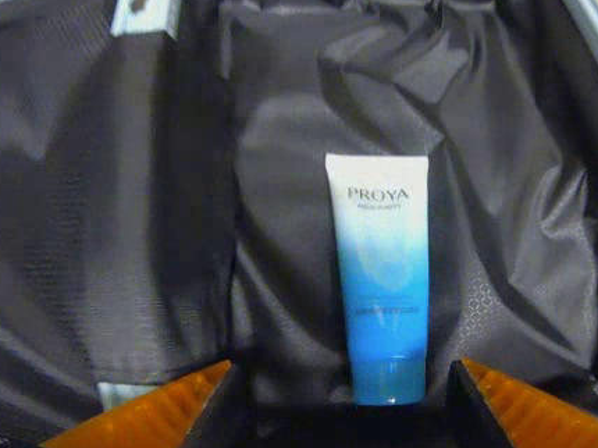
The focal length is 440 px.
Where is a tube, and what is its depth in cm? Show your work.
Pixel: (373, 181)
Endpoints: (341, 280), (427, 278)
Span in pixels = √((427 - 341)² + (280 - 278)²) = 86 px
Actual span ≈ 3.6 cm
Depth = focal length × actual span / span in pixels = 440 × 3.6 / 86 = 18.4 cm
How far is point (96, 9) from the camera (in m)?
0.174
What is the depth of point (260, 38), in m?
0.235
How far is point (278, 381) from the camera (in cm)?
18.1
